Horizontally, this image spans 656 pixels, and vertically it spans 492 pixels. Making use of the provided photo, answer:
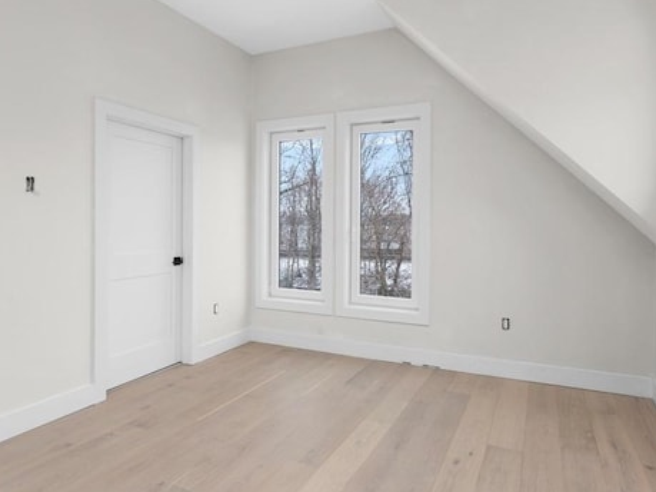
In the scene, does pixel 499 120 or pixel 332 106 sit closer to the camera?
pixel 499 120

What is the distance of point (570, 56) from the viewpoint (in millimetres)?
2841

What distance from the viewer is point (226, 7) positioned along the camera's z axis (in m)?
3.56

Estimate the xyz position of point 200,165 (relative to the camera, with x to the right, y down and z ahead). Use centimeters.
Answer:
(-114, -73, 398)

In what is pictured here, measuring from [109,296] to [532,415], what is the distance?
121 inches

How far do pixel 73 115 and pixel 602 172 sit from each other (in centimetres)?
344

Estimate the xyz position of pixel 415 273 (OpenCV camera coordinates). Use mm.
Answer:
(784, 246, 4007)

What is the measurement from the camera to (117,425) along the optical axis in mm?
2789

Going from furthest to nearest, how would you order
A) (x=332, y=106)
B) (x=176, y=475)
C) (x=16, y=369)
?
(x=332, y=106)
(x=16, y=369)
(x=176, y=475)

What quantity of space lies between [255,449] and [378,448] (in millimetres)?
679

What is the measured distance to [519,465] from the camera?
2339 mm

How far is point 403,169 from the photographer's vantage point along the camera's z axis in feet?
13.4

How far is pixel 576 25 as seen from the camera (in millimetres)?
2832

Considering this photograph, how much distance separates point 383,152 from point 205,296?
2.13m

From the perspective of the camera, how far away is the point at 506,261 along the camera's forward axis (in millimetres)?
3617

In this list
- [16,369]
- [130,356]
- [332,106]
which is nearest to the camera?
[16,369]

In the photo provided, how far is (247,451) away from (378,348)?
6.11ft

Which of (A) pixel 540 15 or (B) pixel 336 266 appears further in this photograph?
(B) pixel 336 266

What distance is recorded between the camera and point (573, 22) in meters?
2.84

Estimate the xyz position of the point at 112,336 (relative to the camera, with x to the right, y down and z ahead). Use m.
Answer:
(-1.62, 0.68, 3.39)

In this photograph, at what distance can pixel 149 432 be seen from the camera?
269 centimetres

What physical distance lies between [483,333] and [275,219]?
2324mm

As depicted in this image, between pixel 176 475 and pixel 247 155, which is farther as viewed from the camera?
pixel 247 155
